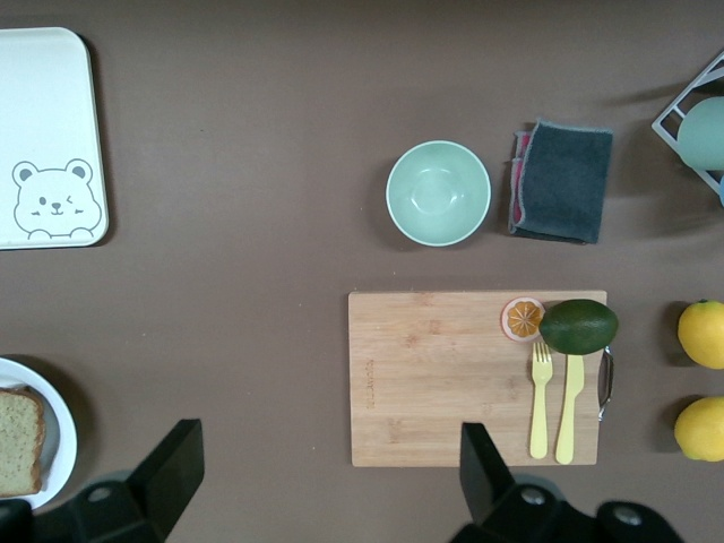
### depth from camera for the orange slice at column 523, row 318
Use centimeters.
55.5 cm

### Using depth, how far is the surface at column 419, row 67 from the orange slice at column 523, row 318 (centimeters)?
34.1 cm

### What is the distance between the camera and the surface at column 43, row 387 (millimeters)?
567 mm

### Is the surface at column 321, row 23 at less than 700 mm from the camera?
yes

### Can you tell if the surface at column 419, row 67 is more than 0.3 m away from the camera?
yes

